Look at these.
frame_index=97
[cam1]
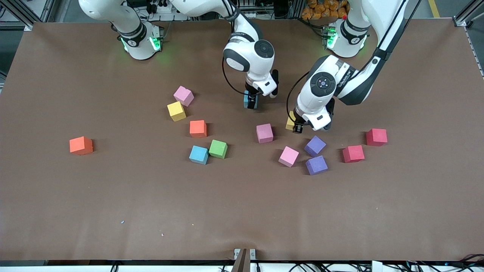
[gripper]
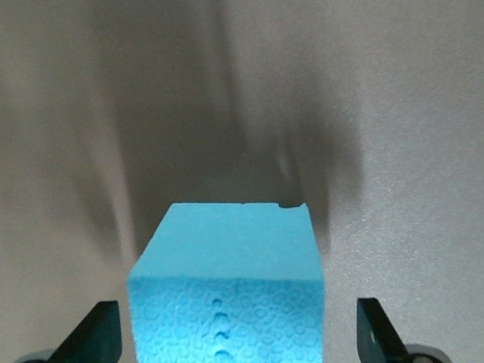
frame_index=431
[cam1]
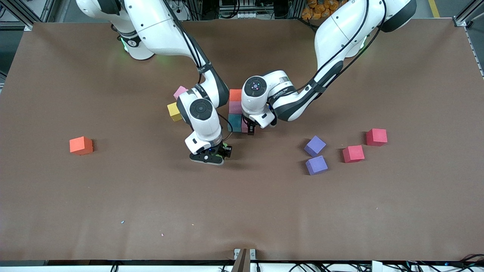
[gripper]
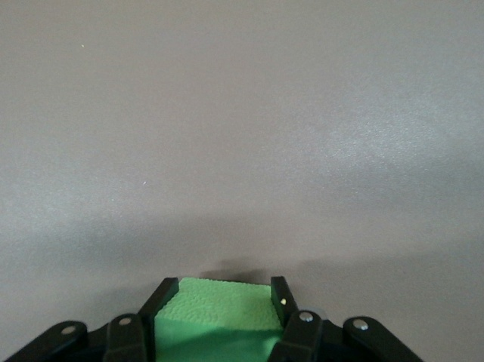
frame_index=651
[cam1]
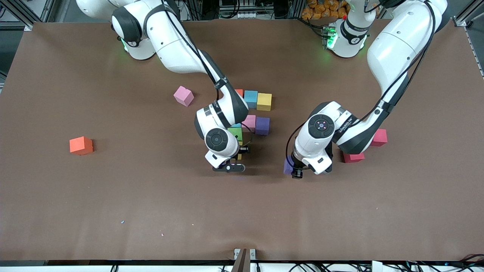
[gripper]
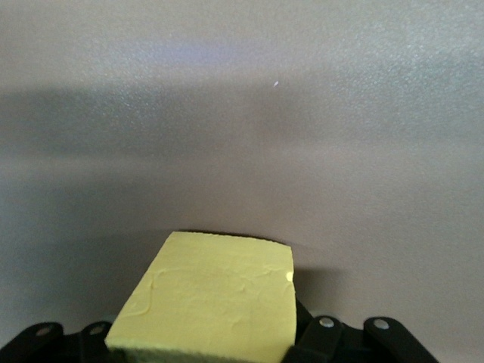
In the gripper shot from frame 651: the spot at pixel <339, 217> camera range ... 13.7 cm
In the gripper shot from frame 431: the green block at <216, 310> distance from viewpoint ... 13.1 cm
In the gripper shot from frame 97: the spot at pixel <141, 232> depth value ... 18.3 cm
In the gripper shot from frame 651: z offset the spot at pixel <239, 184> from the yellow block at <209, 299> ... 2.8 cm
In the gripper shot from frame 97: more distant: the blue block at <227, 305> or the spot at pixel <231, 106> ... the spot at pixel <231, 106>
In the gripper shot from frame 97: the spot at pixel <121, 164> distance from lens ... 17.4 cm
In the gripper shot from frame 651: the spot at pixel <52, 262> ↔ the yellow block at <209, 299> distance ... 10.9 cm
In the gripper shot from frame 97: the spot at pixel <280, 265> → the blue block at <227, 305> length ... 2.0 cm
